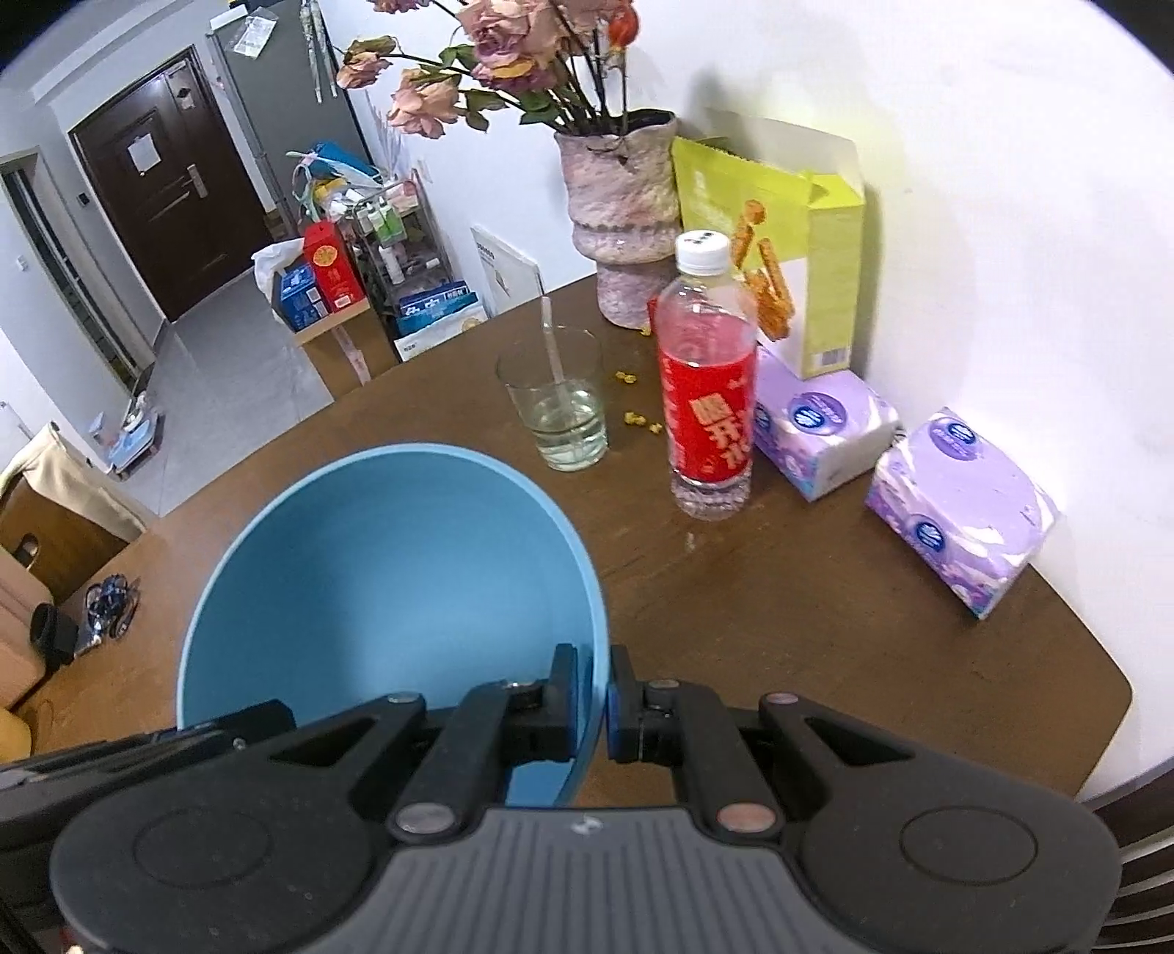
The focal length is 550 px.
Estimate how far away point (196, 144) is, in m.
2.649
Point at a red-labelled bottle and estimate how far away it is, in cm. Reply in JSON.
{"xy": [706, 319], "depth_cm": 29.1}
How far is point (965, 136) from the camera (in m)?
0.221
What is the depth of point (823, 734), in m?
0.080
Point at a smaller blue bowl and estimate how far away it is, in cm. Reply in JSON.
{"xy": [422, 568], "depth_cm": 19.2}
